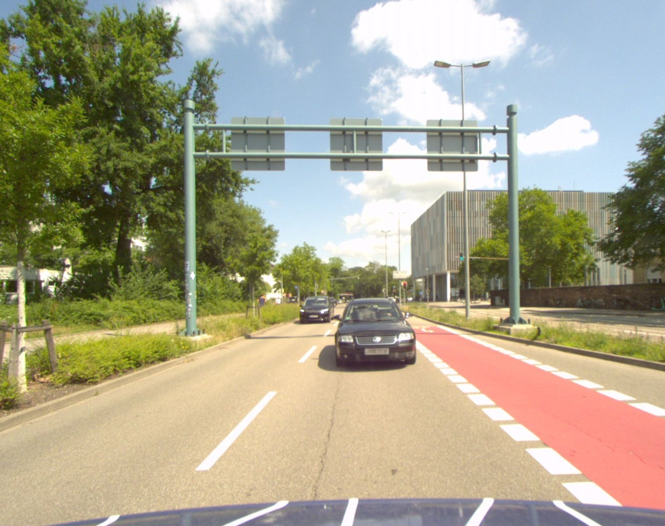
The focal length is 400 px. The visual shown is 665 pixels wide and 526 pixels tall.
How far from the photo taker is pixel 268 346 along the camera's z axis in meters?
13.6

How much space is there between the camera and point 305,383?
7.59 metres

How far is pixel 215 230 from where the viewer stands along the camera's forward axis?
1168 inches

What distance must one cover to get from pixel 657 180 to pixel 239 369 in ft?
115

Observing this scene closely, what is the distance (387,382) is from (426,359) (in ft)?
8.53

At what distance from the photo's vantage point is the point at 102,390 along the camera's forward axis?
24.0 ft

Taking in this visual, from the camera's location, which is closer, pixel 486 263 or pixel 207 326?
pixel 207 326

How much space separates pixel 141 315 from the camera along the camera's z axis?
65.9 ft

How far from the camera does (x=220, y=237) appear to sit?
117 feet

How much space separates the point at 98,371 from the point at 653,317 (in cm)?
3216

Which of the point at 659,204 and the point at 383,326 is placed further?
the point at 659,204

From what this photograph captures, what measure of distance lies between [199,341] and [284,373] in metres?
4.81

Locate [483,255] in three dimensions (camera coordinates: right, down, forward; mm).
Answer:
(20261, -796, 52297)

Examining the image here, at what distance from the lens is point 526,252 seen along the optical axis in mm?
47107

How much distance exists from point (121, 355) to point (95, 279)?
20352mm

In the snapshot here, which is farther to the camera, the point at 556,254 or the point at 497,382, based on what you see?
the point at 556,254

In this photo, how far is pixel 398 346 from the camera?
8086mm

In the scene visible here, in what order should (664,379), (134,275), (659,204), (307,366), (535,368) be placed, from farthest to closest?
(659,204), (134,275), (307,366), (535,368), (664,379)

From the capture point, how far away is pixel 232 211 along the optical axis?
124 ft

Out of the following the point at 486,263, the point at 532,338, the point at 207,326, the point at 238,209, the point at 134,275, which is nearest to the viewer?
the point at 532,338

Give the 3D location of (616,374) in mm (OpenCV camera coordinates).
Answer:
(5345, 2092, 7040)

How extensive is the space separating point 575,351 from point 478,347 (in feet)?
8.91

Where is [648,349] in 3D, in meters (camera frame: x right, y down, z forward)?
(6.40, 1.74, 7.57)
